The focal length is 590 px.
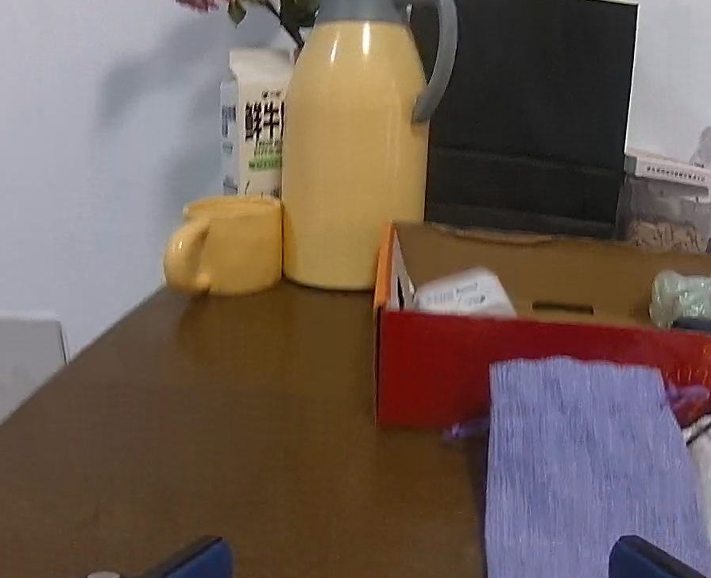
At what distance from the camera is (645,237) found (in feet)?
2.060

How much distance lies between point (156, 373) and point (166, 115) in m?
0.534

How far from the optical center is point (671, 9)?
2.148 feet

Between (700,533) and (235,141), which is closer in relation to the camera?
(700,533)

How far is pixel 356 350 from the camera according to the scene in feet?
1.404

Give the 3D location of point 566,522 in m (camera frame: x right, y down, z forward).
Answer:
(0.089, 0.097, 0.224)

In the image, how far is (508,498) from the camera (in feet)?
0.782

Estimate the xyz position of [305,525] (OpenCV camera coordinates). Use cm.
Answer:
(-2.4, 10.3, 24.6)

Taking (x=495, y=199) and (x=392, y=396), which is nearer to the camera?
(x=392, y=396)

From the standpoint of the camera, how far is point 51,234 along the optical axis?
885mm

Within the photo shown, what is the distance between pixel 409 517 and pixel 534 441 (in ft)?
0.217

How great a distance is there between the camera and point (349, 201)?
535 mm

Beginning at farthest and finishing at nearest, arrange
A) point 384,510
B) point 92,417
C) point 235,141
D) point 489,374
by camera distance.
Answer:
point 235,141
point 92,417
point 489,374
point 384,510

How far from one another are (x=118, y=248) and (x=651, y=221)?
74.8 centimetres

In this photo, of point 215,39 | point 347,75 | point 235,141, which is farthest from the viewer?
point 215,39

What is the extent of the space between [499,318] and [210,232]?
318 mm

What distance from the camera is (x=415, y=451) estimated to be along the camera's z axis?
0.302 meters

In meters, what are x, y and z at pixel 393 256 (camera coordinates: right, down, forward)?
(0.028, -0.024, 0.435)

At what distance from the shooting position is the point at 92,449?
0.988 feet

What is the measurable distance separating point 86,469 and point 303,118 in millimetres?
362

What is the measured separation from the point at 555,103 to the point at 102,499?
23.21 inches

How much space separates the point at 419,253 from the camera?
1.709ft
